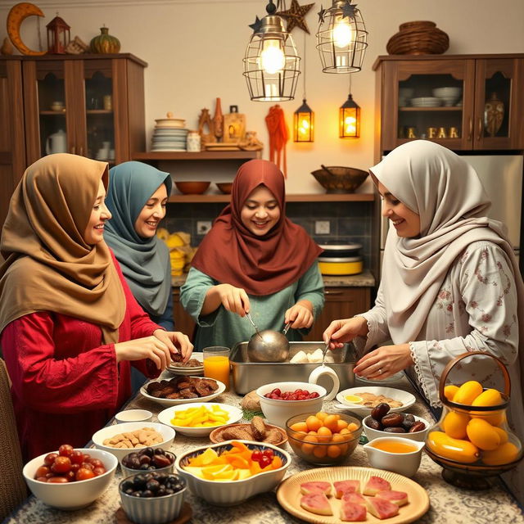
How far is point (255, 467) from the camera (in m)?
1.239
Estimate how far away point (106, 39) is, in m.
4.309
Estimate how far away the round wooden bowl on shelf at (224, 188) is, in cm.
437.1
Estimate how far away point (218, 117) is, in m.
4.461
